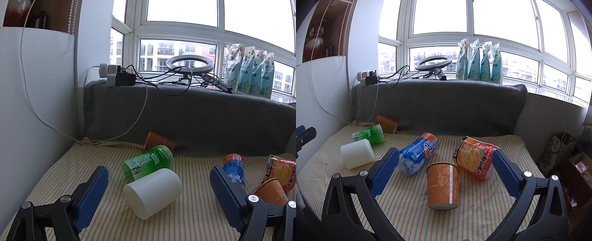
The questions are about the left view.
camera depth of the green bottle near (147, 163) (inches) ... 12.9
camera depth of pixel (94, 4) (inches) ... 19.0
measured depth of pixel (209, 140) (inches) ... 18.5
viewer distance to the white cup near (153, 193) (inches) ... 9.1
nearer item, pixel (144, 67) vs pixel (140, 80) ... pixel (140, 80)
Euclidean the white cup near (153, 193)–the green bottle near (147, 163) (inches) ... 3.9
